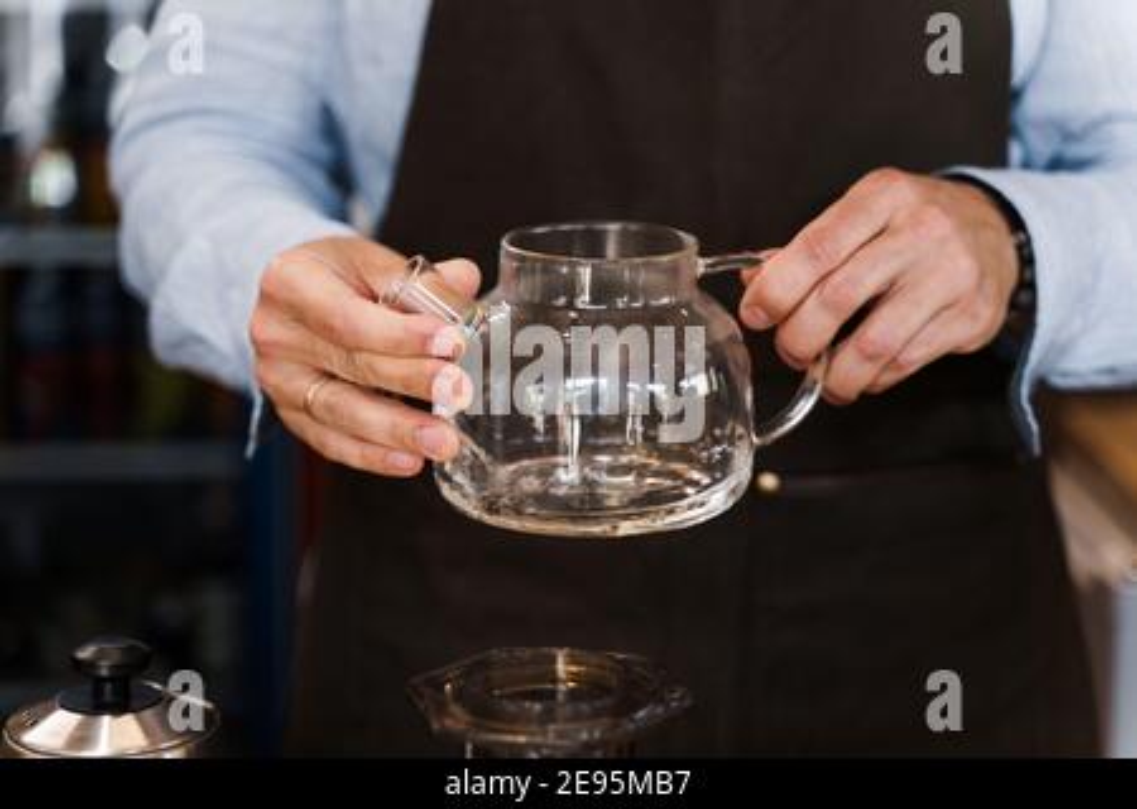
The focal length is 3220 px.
**From the camera, how far is the wristwatch at <1024, 266>? No need to be exact. Tell me briefly.**
The camera is separated from the wristwatch at <1024, 266> by 4 ft.

